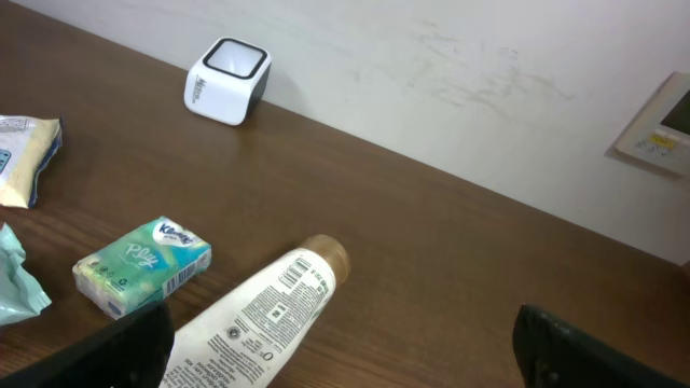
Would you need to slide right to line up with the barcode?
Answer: no
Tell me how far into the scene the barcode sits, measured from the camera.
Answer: 9.9 inches
